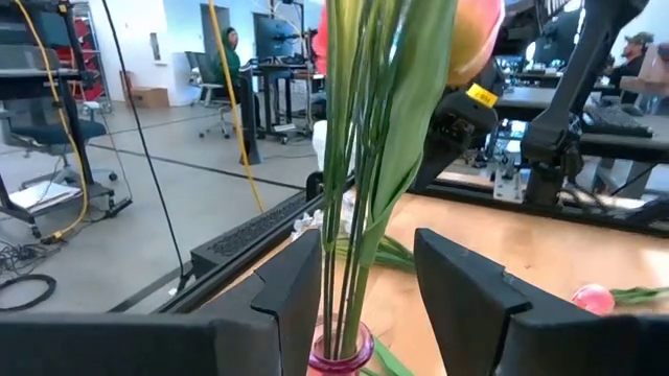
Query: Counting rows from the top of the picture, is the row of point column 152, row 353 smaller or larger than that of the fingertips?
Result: The row number is larger for point column 152, row 353.
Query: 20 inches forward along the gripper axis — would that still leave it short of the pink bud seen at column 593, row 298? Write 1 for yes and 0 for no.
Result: 0
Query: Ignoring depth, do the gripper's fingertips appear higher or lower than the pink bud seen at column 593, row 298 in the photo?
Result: In the photo, the gripper's fingertips appear higher than the pink bud seen at column 593, row 298.
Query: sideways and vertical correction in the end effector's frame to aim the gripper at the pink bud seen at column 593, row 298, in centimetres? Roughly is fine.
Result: Move the gripper 27 centimetres right and 18 centimetres down.
